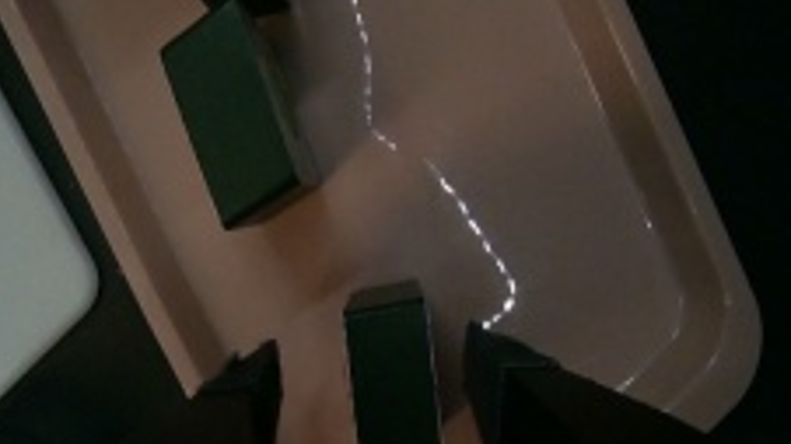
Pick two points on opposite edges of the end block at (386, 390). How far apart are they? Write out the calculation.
Actual size ≈ 1.9 cm
Edge pixels: (355, 394), (435, 385)
Size in the image = √((435 − 355)² + (394 − 385)²) = 81 px
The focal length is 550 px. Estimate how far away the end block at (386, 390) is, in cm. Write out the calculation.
Distance from the camera = focal length × actual size / size in the image = 550 × 1.9 / 81 = 12.9 cm
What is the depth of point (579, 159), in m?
0.160
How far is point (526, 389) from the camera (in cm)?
10.8
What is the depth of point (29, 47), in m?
0.158
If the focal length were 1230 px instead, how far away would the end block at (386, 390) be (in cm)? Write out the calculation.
Distance from the camera = focal length × actual size / size in the image = 1230 × 1.9 / 81 = 28.9 cm
